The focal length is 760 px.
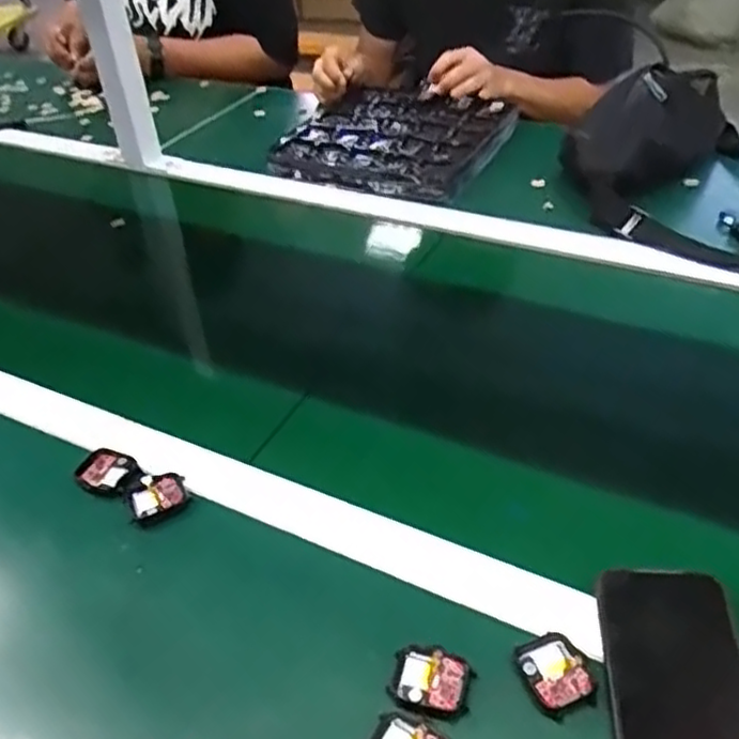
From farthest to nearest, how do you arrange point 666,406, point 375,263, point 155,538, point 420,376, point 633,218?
point 420,376
point 375,263
point 666,406
point 633,218
point 155,538

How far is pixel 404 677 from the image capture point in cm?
45.9

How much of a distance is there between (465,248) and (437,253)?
53 mm

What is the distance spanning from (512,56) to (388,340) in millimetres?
565

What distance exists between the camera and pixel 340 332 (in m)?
1.447

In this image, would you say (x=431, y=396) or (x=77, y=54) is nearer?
(x=77, y=54)

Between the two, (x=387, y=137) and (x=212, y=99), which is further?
(x=212, y=99)

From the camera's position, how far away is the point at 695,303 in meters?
1.181

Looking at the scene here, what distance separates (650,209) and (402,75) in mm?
890

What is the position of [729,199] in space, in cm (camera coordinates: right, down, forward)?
(43.6, -20.6, 92.8)

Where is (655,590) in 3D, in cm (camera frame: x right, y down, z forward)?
(17.8, 13.8, 47.9)

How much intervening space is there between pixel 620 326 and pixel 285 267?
0.560 metres

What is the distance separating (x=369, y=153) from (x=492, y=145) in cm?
17.4

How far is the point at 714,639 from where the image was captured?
0.457m

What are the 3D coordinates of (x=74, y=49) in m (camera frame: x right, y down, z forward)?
(-0.484, -0.524, 1.238)

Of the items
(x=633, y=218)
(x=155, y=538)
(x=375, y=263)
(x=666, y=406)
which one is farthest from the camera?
(x=375, y=263)

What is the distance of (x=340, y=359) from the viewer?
1507 millimetres

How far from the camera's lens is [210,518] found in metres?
0.581

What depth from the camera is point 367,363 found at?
1.535m

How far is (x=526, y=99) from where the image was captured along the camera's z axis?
118.7cm

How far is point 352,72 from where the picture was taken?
44.49 inches

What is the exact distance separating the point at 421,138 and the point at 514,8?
0.378 metres

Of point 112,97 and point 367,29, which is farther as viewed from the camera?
point 367,29
